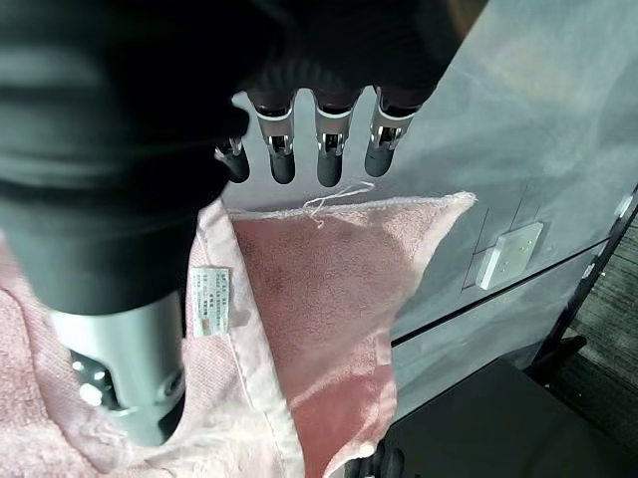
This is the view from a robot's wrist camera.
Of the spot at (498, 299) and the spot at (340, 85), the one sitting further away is the spot at (498, 299).
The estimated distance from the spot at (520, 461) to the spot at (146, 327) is 601 mm.
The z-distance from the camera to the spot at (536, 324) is 749 mm.
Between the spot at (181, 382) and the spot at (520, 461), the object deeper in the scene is the spot at (520, 461).
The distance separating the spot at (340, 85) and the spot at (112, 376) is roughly 92 mm.
